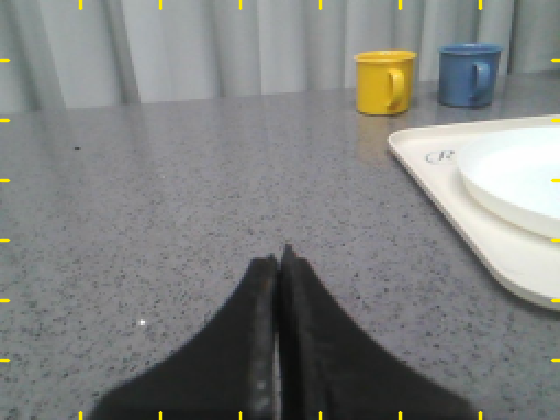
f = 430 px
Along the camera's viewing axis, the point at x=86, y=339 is 219 millimeters out.
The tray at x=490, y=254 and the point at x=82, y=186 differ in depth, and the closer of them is the tray at x=490, y=254.
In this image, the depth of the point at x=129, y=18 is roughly 651 millimeters.
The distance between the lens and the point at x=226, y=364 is 64 millimeters.
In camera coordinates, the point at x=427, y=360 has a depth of 193 millimeters.
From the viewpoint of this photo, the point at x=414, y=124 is 511 millimeters away.
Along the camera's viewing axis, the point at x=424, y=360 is 193 millimeters out.
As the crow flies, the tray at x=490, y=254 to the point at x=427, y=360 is 98 millimeters.
